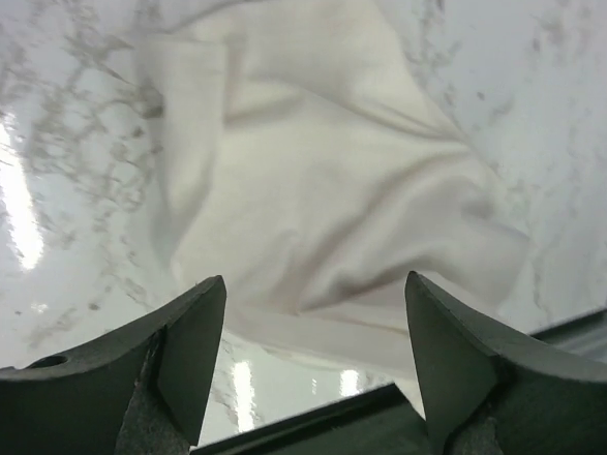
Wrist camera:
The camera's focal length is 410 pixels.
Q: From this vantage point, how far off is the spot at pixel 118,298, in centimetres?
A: Around 30 cm.
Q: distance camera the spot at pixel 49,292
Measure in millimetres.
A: Roughly 278 mm from the viewpoint.
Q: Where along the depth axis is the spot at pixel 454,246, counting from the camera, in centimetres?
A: Looks like 35 cm.
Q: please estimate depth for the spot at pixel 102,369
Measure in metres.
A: Roughly 0.07 m from the viewpoint.
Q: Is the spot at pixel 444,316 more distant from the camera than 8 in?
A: No
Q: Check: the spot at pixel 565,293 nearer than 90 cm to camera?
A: Yes
